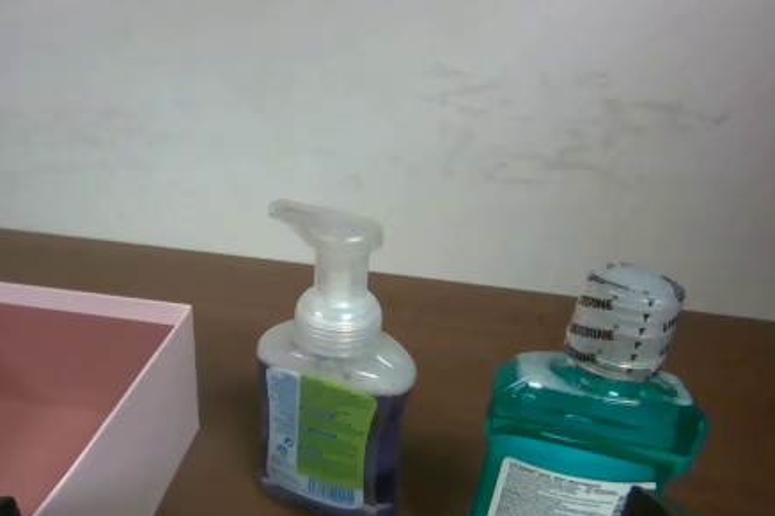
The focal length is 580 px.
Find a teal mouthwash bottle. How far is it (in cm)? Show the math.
Position in the image: (575, 470)
Edges: (486, 420), (687, 472)
Size in the image = √((687 − 486)² + (472 − 420)²) = 208 px
Physical size ≈ 7.3 cm
Distance from the camera = focal length × physical size ÷ size in the image = 580 × 7.3 ÷ 208 = 20.4 cm
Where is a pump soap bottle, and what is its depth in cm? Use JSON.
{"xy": [336, 383], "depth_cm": 27.1}
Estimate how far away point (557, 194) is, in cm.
55.7
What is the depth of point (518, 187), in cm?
56.2
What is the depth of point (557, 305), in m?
0.571
